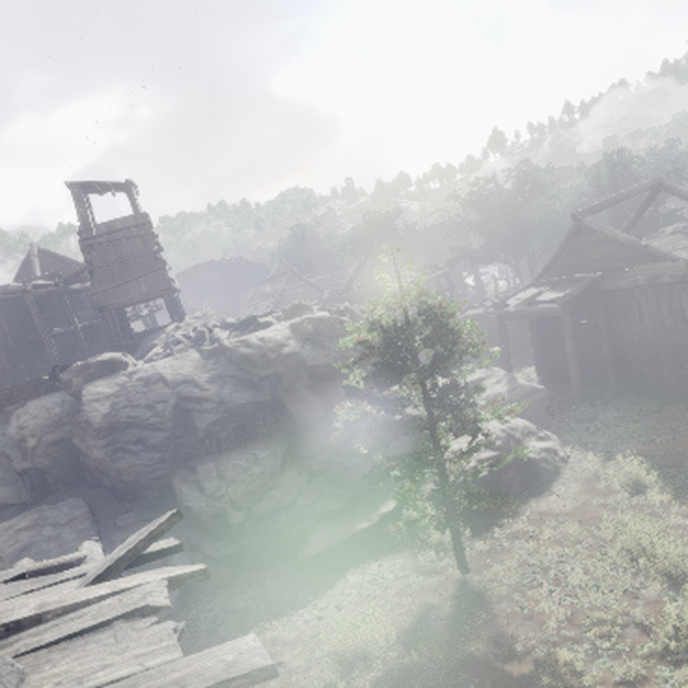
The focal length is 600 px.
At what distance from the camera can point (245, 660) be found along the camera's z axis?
4.75m

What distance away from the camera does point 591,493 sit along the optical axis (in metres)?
17.3

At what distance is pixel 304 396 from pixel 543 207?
1486 inches

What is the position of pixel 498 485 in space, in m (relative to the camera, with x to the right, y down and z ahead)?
(4.80, 4.36, 18.12)

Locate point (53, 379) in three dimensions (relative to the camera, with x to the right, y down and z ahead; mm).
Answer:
(-13851, 1694, 29432)

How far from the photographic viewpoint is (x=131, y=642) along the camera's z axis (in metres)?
5.15

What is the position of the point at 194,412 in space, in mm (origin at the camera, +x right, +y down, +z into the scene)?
(-4996, 2334, 20525)

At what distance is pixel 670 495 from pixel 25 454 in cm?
2100

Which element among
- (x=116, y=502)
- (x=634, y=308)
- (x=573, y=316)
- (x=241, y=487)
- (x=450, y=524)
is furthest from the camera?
(x=573, y=316)

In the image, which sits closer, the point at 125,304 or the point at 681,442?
the point at 681,442

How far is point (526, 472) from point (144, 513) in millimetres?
12648

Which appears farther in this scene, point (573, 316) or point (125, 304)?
point (125, 304)

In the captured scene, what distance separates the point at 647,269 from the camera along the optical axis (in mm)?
22879

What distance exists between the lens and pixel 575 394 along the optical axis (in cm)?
2507

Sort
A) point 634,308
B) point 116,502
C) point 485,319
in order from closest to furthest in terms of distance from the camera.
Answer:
point 116,502 → point 634,308 → point 485,319

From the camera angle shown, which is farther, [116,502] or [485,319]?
[485,319]

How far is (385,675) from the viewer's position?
12.1 m

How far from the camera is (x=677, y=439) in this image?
19292mm

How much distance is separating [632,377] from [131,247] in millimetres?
24262

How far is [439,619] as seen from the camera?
44.0ft

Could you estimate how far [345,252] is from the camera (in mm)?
61784

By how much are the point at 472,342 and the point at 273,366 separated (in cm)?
883

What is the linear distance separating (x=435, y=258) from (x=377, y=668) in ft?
190
